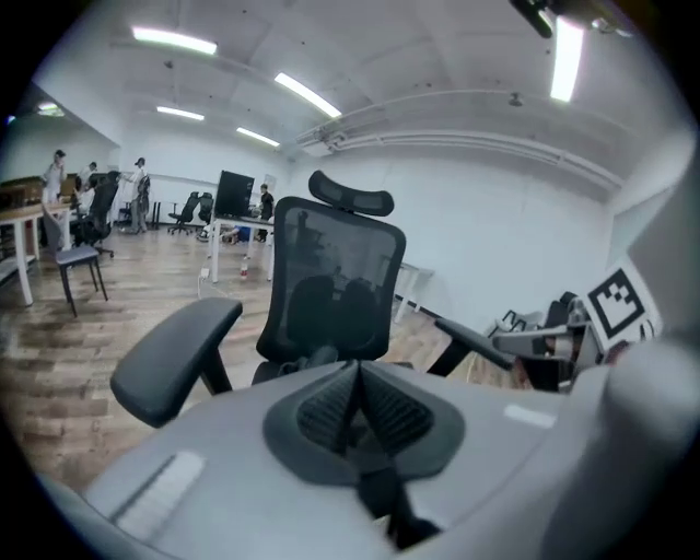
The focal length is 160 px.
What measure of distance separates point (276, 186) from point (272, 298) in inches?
233.39

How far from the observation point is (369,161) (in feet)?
10.676

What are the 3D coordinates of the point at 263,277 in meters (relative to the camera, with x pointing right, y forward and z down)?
(-1.282, 2.168, -0.023)

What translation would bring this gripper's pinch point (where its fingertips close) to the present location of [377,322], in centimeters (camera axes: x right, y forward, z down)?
(8.5, 50.1, 11.1)

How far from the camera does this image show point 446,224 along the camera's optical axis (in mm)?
2343

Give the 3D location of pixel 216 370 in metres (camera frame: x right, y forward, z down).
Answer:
(-0.233, 0.210, 0.156)

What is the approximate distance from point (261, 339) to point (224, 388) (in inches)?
9.53

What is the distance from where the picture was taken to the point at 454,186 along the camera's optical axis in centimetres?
222.0

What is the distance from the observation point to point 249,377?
2.529ft

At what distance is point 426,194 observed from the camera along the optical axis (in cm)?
252.7

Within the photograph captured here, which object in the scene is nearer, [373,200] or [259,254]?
[373,200]

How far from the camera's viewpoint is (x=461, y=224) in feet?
7.244

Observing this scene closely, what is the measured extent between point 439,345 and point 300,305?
1800 mm

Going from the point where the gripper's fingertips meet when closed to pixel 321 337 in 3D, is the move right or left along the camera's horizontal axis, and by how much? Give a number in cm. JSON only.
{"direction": "left", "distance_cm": 12.0}

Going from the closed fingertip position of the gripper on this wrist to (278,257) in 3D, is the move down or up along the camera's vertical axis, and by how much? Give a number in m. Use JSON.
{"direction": "up", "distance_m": 0.122}

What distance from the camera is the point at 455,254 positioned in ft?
7.473

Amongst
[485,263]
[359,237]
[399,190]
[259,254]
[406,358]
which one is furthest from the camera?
[259,254]

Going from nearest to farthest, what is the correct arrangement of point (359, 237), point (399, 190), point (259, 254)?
1. point (359, 237)
2. point (399, 190)
3. point (259, 254)

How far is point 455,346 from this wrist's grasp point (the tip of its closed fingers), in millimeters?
410

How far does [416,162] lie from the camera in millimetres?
2600

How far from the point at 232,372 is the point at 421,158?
3.840m

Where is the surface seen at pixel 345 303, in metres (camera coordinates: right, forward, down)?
(-0.029, 0.574, 0.087)

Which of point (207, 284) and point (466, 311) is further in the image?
point (466, 311)

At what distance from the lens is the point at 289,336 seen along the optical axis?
0.504 m

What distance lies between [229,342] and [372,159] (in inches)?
159.79

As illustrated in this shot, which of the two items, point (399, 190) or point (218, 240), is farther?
point (399, 190)

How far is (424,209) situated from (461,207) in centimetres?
59.4
